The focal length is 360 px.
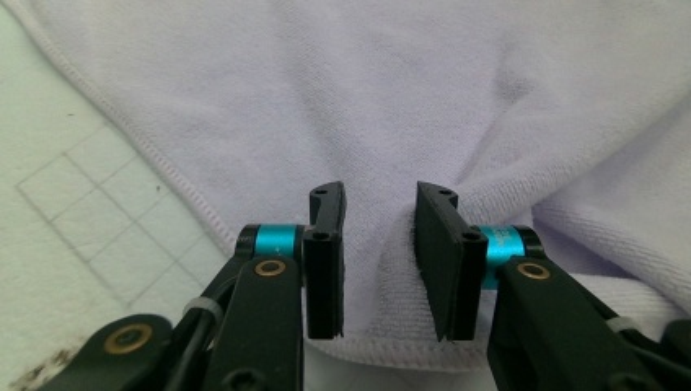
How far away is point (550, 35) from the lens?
184 millimetres

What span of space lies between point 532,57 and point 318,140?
11.7 cm

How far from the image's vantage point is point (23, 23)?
17.9cm

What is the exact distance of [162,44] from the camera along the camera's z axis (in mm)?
175

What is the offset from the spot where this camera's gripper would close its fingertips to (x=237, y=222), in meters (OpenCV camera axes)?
(-0.045, 0.001, 0.002)

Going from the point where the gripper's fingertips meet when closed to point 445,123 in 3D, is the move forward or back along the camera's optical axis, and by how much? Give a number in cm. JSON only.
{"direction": "forward", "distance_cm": 3.9}

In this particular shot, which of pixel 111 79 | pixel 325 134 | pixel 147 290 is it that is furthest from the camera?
pixel 111 79

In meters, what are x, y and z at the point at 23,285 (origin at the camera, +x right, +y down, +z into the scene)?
(-0.108, 0.030, 0.118)

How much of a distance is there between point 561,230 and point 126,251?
0.150 m

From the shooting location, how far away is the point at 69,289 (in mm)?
118

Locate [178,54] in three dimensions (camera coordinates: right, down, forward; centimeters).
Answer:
(-8.2, -6.9, 17.2)

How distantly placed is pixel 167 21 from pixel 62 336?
0.504ft

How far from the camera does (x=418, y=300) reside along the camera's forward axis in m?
0.092

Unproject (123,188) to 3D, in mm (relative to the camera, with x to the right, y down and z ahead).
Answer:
(-87, -3, 137)

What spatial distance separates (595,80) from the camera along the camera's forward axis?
16.6 centimetres

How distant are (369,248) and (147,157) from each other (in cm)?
10.0

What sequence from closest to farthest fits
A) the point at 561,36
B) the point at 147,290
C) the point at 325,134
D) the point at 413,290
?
the point at 413,290 → the point at 147,290 → the point at 325,134 → the point at 561,36

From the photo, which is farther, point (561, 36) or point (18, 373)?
point (561, 36)

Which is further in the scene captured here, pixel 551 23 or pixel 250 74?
pixel 551 23

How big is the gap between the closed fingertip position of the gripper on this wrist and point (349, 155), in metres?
0.031

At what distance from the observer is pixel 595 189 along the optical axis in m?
0.129

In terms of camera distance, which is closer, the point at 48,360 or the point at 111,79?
the point at 48,360

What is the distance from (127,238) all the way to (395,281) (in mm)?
98

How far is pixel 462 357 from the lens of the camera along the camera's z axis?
86 millimetres

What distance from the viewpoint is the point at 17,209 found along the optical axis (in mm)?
131

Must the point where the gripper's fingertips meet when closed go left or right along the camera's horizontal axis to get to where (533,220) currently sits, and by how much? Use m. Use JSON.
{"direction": "right", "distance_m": 0.056}
